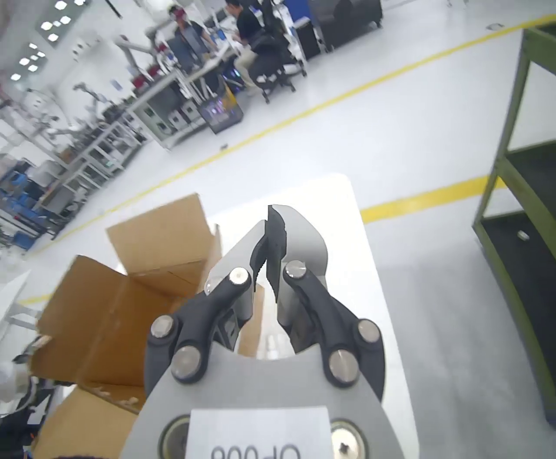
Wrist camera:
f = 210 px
The z-distance from the camera to the box @ [113, 294] is forty-seven centimetres.
A string stretched from the box @ [113, 294] to the point at [357, 17] would measure three hundred seventy-five centimetres.
As for the point at [318, 72] and the point at [88, 28], the farther away is the point at [88, 28].
The point at [328, 37] appears at a camera distance of two hundred seventy centimetres.
The camera sees the point at [76, 74] at a depth of four hundred twenty-eight centimetres.
When the point at [357, 17] and the point at [426, 360] are compared by distance to the camera, the closer is the point at [426, 360].
